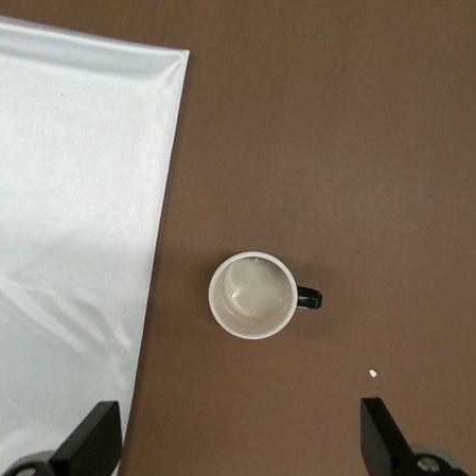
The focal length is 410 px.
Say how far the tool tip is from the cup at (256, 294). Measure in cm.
35.5
